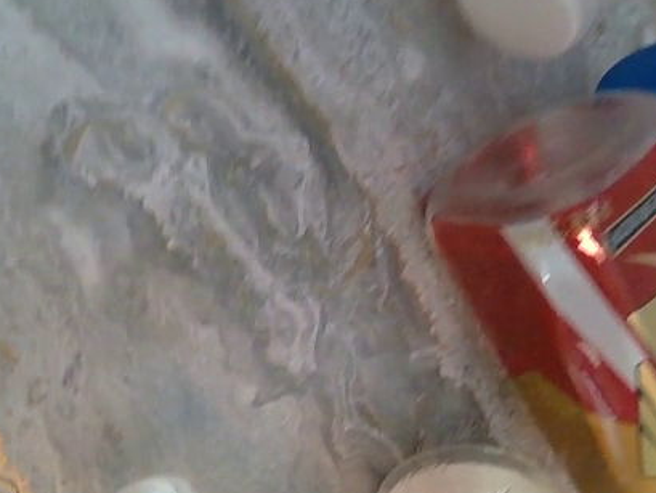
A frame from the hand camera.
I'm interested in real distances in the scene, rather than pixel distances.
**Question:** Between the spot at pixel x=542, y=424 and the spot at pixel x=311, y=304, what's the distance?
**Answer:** ~0.096 m

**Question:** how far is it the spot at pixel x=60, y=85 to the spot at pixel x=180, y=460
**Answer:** ~0.108 m

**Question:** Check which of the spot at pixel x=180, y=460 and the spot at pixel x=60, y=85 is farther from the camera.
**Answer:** the spot at pixel x=180, y=460

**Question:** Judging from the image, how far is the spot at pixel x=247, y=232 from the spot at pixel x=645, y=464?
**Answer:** ~0.143 m

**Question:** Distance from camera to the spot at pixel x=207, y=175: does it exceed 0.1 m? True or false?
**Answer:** true

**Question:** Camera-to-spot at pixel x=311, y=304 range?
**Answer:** ~0.196 m

